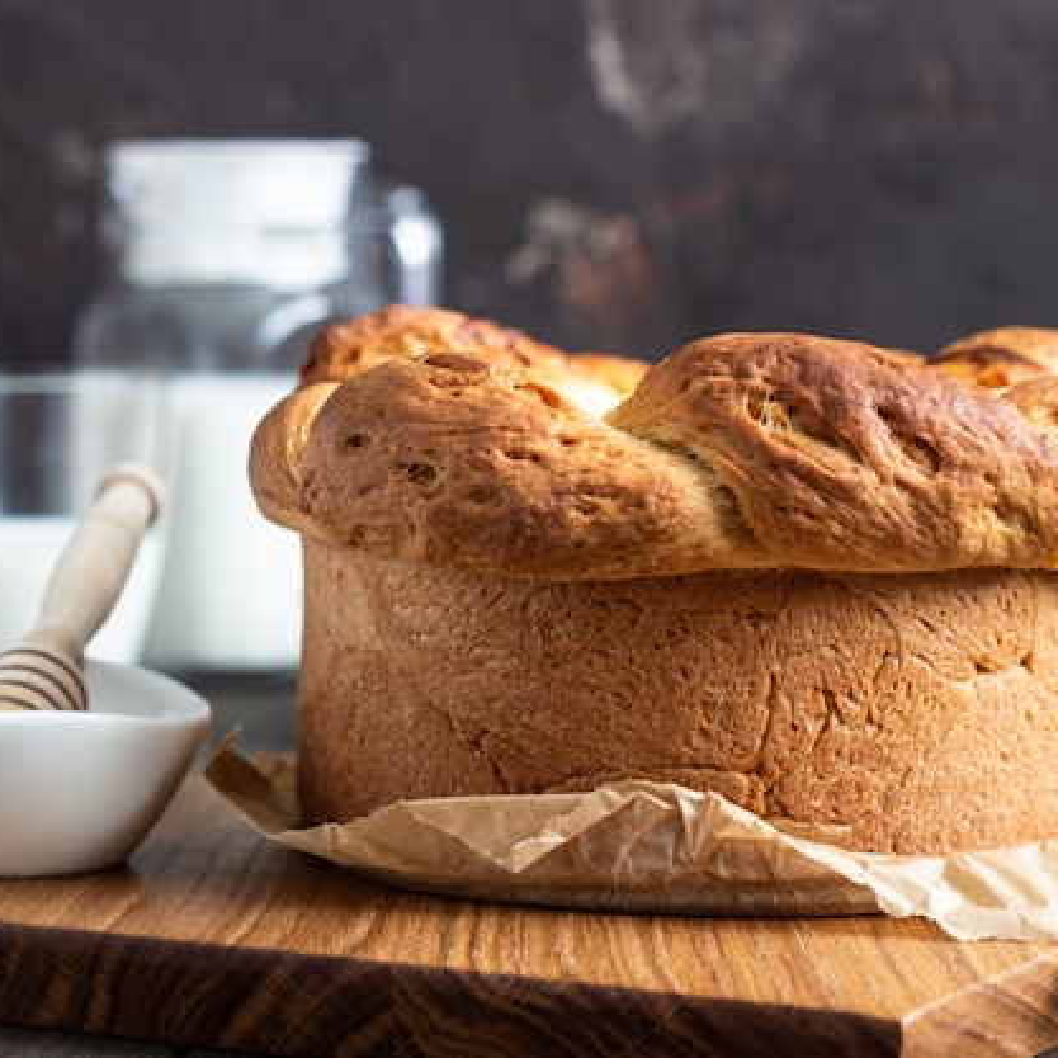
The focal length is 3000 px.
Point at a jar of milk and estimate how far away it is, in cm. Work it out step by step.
Location: (242, 348)
Edges: (201, 668), (267, 140)
Apparent size = √((267 - 201)² + (668 - 140)²) = 532 px
Physical size ≈ 18.7 cm
Distance from the camera = focal length × physical size / apparent size = 3000 × 18.7 / 532 = 105.5 cm
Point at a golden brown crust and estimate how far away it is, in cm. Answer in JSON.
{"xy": [731, 452], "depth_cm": 62.2}
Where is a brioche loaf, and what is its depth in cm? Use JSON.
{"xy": [744, 574], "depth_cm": 64.3}
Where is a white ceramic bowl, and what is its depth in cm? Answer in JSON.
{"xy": [24, 770], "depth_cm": 65.9}
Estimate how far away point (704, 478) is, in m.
0.63
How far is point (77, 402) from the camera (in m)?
1.01
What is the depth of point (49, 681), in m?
0.69
